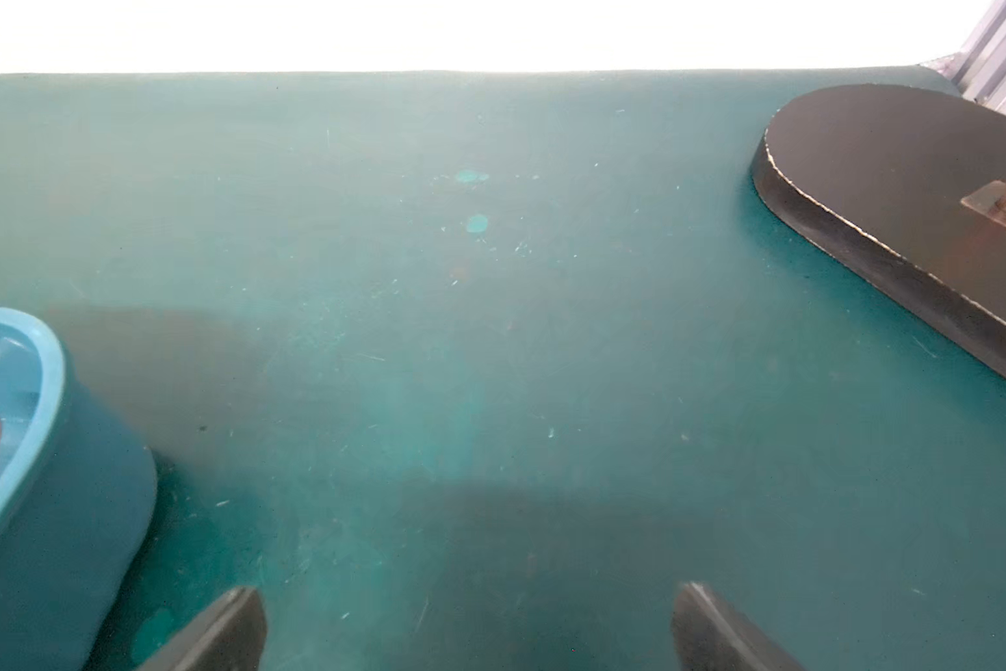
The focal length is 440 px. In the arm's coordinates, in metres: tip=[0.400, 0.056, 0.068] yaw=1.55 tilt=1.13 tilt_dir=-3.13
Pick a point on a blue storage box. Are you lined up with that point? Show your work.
Blue storage box: at (49, 391)
Going straight down, the gripper lands at: (462, 659)
Error right in the image ≈ -0.105 m
Error up in the image ≈ 0.046 m
Image right, in the arm's axes = (cos(yaw), sin(yaw)) = (cos(1.55), sin(1.55)) = (0.021, 1.000)
Image up, in the arm's axes = (-sin(yaw), cos(yaw)) = (-1.000, 0.021)
Move = error right × image right + error up × image up = -0.105 × (0.021, 1.000) + 0.046 × (-1.000, 0.021) = (-0.048, -0.104) m
Target = tip + move = (0.400, 0.056) + (-0.048, -0.104) = (0.352, -0.048) m
Distance to move = √((-0.048)² + (-0.104)²) = 0.115 m
Lined up (within 0.02 m)? 0.115 ≥ 0.02, so no
